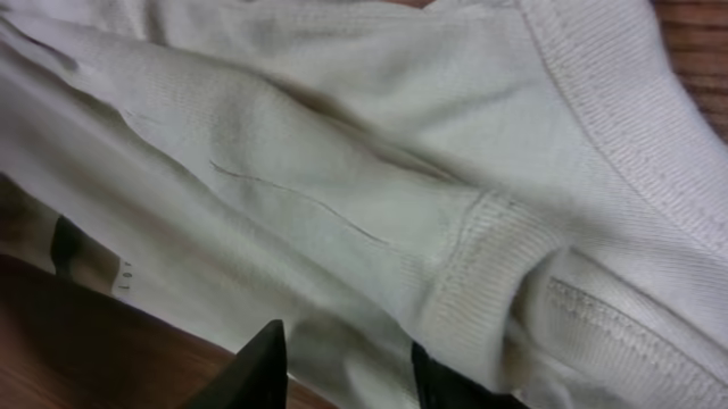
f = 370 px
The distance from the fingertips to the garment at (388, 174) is 1.7 in.
